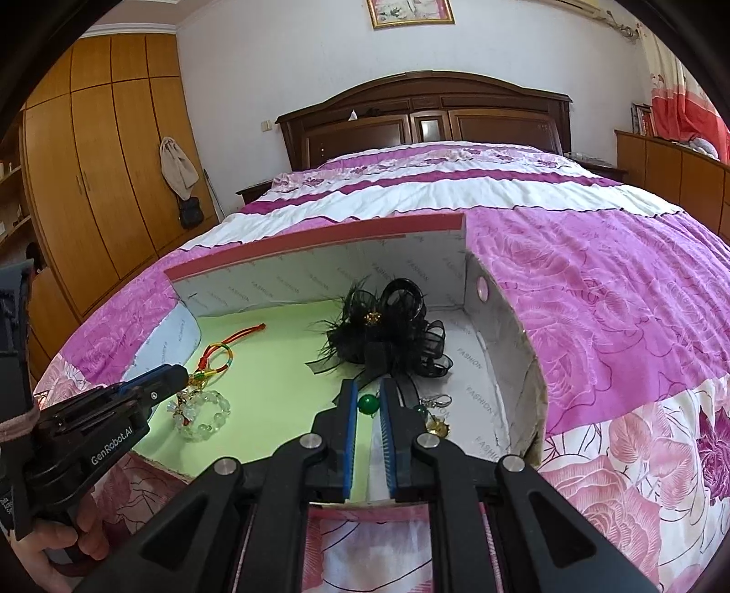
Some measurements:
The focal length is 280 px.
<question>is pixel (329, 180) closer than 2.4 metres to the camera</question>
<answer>yes</answer>
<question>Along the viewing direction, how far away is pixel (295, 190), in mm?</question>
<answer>1057 millimetres</answer>
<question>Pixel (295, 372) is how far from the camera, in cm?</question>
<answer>20.1 centimetres</answer>
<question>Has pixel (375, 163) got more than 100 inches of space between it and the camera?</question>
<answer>no</answer>
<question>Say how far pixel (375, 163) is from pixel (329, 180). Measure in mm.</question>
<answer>300 millimetres</answer>
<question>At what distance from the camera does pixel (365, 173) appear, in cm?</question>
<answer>107.0 centimetres</answer>
